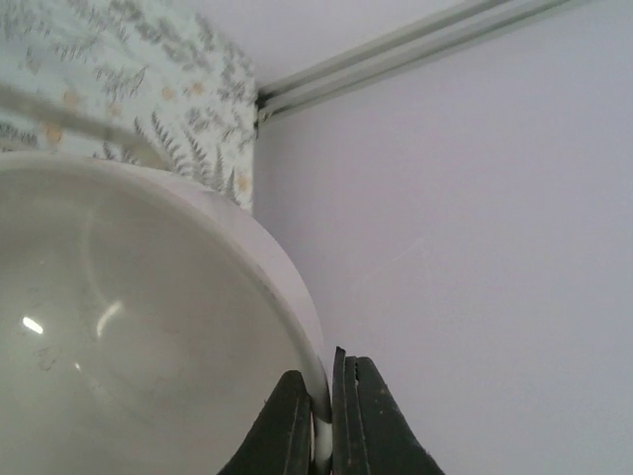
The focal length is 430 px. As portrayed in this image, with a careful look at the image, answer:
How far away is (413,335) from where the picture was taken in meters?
0.36

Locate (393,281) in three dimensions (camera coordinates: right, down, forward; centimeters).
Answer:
(6.9, 4.0, 38.6)

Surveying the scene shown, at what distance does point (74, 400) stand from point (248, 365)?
5.8cm

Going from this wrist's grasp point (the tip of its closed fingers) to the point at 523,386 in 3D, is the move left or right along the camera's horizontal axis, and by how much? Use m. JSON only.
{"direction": "right", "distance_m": 0.153}

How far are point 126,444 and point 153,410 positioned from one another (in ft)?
0.04

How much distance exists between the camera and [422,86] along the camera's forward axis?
418 millimetres

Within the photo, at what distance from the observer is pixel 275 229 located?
471mm

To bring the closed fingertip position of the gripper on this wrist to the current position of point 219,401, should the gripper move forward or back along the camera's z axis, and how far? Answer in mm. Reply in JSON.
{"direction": "forward", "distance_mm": 42}

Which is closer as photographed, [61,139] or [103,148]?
[61,139]

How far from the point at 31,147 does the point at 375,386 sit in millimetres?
260

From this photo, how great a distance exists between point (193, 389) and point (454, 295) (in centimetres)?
26.6

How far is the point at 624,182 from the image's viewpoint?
31.3 centimetres

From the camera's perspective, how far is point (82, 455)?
0.13m

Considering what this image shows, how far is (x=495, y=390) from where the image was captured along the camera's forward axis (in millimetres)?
322

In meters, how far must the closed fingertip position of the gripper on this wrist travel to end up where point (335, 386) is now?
0.02

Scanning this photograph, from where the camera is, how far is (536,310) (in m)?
0.32

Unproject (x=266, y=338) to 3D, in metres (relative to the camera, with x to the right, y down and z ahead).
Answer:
(-0.015, 0.031, 0.128)

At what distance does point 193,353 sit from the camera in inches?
5.45

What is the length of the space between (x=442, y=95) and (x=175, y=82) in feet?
0.80

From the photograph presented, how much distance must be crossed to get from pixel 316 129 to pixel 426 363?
27.2 cm

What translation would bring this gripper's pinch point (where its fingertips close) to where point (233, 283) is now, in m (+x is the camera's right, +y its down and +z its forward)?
(-0.025, -0.021, 0.033)

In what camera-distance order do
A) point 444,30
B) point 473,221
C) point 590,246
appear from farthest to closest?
point 444,30 → point 473,221 → point 590,246

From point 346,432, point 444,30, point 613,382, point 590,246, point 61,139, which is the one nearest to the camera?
point 346,432

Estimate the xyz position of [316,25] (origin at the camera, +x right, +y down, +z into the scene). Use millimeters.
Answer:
(-1, -209, 419)

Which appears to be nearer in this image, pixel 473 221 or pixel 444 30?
pixel 473 221

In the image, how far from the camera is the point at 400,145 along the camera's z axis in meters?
0.42
